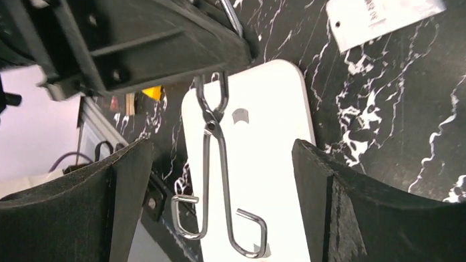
Question: How far do I shift left or right to line up with the white packet?
Answer: I'd say 15.8 cm right.

Question: what's the forward distance to the white packet from the fingertips along the gripper's pointing direction
Answer: Looks like 16.8 cm.

